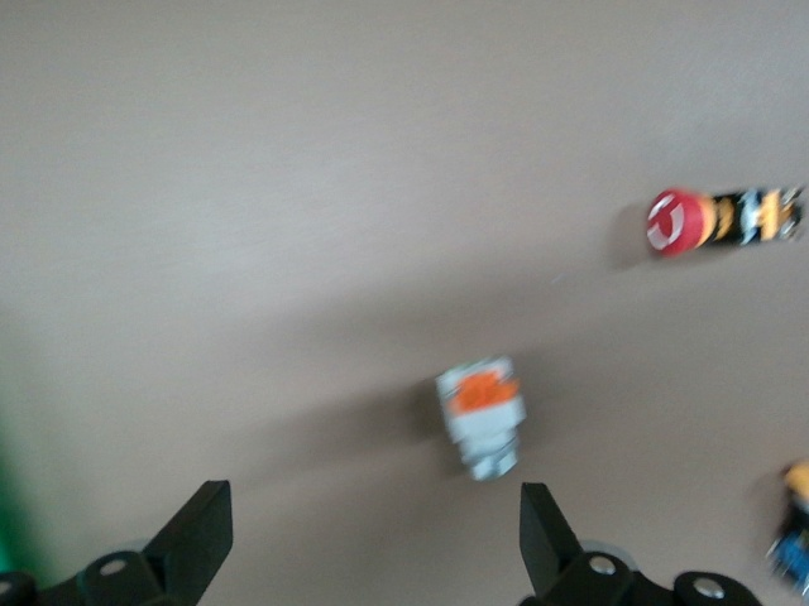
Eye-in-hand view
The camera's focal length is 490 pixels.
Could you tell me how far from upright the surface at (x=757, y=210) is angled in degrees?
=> 83
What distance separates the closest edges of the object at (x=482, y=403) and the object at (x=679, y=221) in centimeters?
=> 10.8
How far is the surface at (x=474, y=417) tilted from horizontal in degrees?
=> 6
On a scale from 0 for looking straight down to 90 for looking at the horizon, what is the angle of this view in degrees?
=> 7
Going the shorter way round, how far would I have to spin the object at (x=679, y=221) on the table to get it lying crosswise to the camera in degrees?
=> 8
